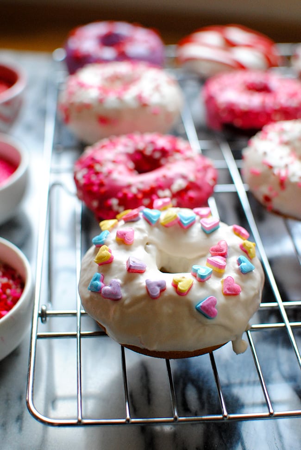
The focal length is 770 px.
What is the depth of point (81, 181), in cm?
46.1
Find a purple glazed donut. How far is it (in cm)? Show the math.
Pixel: (112, 44)
Endpoints: (64, 46), (163, 44)
Size in the image = sqrt((163 - 64)^2 + (46 - 44)^2) = 99 px
Real size ≈ 7.8 cm
Depth = focal length * real size / size in the image = 770 * 7.8 / 99 = 60.7 cm
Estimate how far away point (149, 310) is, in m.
0.361
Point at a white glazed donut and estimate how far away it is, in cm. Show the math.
Pixel: (172, 281)
Endpoints: (81, 269), (260, 292)
Size in the image = sqrt((260 - 81)^2 + (292 - 269)^2) = 180 px
Real size ≈ 8.7 cm
Depth = focal length * real size / size in the image = 770 * 8.7 / 180 = 37.2 cm
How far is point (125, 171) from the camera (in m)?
0.466
